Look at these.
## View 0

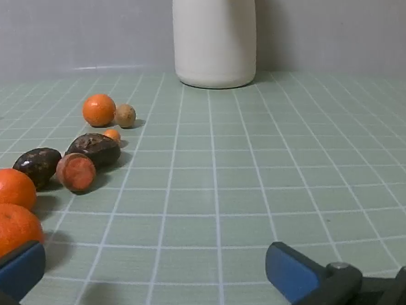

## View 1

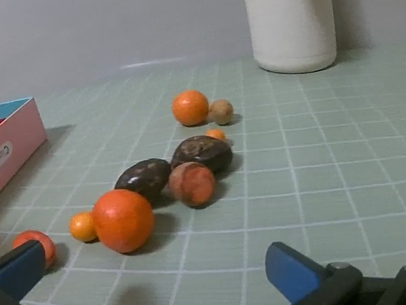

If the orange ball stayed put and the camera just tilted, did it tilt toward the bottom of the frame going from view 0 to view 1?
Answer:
no
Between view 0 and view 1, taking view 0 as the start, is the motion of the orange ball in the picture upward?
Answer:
no
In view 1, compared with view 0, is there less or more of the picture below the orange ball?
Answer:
less
